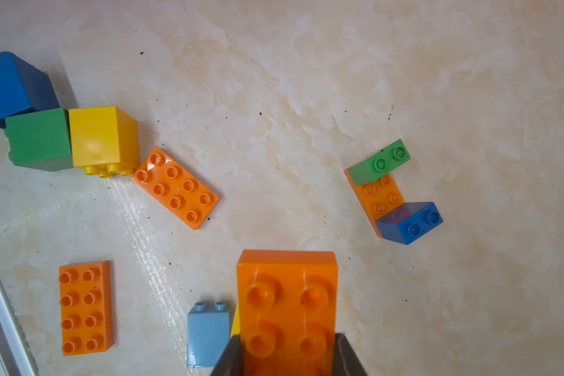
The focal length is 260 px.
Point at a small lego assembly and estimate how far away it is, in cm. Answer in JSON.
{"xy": [381, 192], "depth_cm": 22.2}
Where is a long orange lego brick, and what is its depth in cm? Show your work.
Location: (287, 300)
Endpoints: (241, 341), (333, 345)
Span in the image = sqrt((333 - 241)**2 + (345 - 341)**2) = 92 px
Physical span ~ 2.9 cm
Depth = focal length * physical span / span in the image = 260 * 2.9 / 92 = 8.2 cm
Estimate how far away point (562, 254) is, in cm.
24.8
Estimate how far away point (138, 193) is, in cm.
21.4
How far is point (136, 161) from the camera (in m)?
0.208
